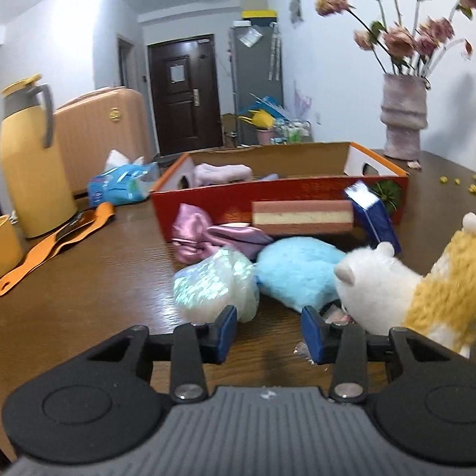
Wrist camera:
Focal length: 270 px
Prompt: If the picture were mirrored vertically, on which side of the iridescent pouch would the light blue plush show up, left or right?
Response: right

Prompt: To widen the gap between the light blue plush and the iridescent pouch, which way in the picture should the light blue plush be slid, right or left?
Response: right

